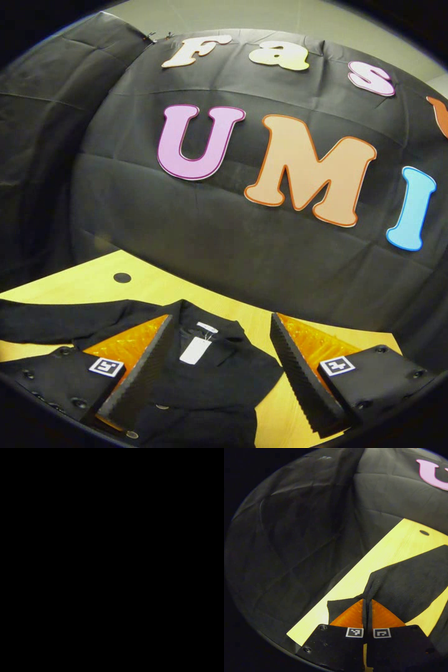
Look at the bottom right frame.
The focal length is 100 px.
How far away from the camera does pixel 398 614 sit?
0.11m

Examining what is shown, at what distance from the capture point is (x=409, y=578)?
15.9 cm

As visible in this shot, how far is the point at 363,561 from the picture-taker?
0.22 meters

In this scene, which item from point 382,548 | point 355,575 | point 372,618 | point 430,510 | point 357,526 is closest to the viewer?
point 372,618

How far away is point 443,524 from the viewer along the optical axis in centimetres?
26.9

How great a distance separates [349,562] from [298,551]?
456 mm

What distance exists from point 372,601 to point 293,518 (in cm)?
40.3

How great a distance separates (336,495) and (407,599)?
1.979 ft

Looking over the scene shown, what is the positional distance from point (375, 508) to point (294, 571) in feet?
2.10

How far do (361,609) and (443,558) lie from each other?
305 mm

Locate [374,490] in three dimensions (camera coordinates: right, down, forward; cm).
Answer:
(19.8, -52.5, 45.9)

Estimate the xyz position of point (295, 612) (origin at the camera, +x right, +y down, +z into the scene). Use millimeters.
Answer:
(-303, 369, 524)

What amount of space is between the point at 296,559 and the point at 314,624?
1.158 feet

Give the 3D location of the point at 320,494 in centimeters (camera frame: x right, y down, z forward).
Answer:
(-11.2, -34.6, 37.0)

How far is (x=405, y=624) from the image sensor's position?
5.8 centimetres

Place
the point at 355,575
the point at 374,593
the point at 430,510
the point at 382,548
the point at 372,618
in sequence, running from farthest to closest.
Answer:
the point at 430,510 > the point at 382,548 > the point at 355,575 > the point at 374,593 > the point at 372,618

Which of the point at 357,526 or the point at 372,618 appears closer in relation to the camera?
the point at 372,618

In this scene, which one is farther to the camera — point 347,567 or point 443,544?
point 347,567

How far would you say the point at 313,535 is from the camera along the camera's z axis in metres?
0.46

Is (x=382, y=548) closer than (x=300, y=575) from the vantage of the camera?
Yes

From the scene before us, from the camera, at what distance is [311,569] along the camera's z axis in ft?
1.76

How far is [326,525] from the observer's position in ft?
1.65

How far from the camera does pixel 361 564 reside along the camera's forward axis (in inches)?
8.56
